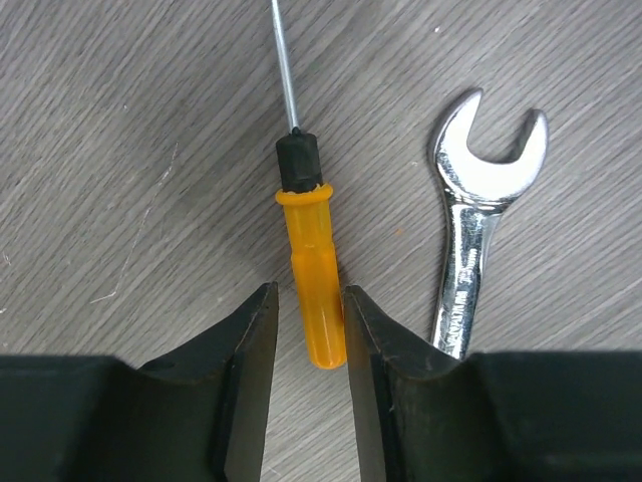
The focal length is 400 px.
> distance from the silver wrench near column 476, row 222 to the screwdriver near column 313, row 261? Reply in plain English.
About 2.3 inches, straight-line.
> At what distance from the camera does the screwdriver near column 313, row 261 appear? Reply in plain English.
It's 5.3 inches away.
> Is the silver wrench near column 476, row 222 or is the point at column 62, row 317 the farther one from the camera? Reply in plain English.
I'd go with the point at column 62, row 317.
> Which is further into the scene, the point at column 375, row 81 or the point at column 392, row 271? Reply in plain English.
The point at column 392, row 271 is more distant.
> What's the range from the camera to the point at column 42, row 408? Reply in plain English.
That's 1.2 inches.
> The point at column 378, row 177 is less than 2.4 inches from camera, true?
No
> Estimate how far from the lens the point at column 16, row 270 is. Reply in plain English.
Approximately 6.2 inches.
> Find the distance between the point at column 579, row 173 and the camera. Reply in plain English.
I'd estimate 5.4 inches.
